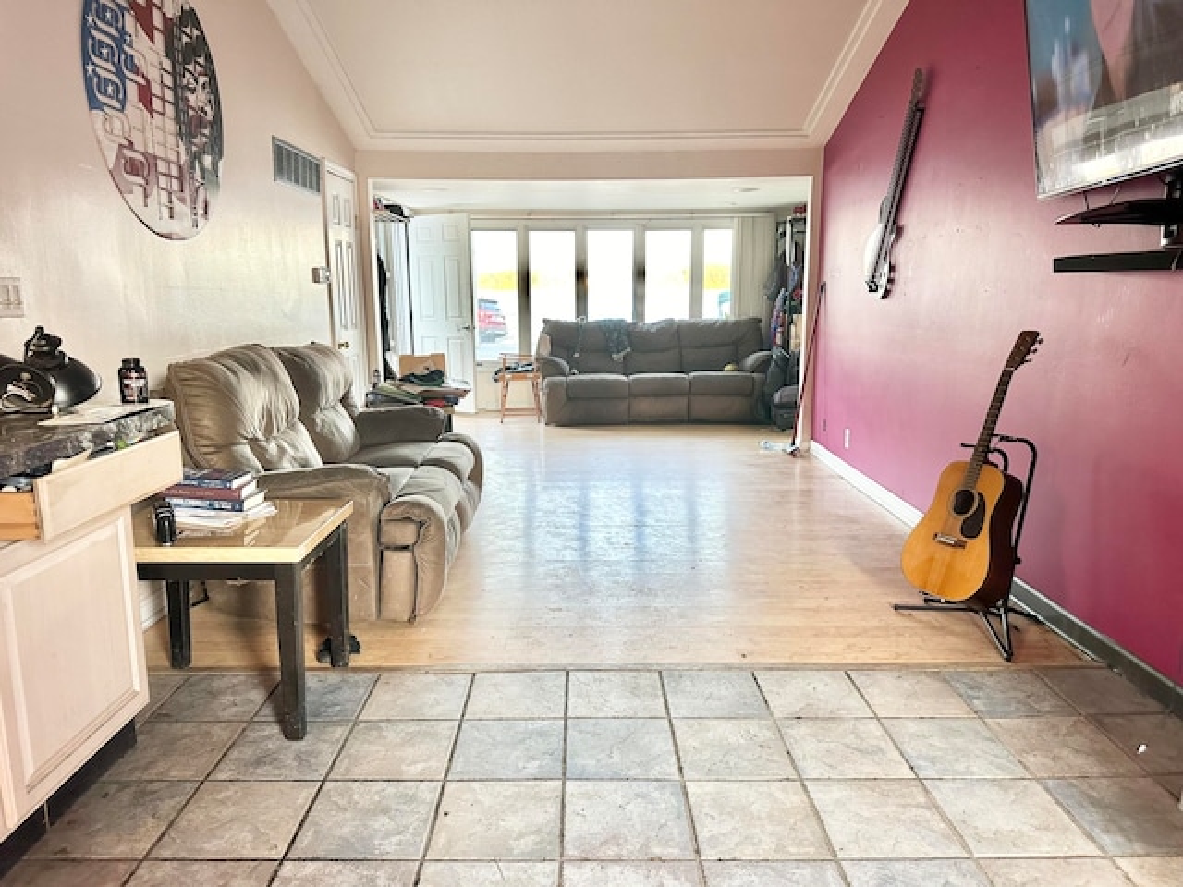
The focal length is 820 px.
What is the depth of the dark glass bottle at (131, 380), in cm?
206.8
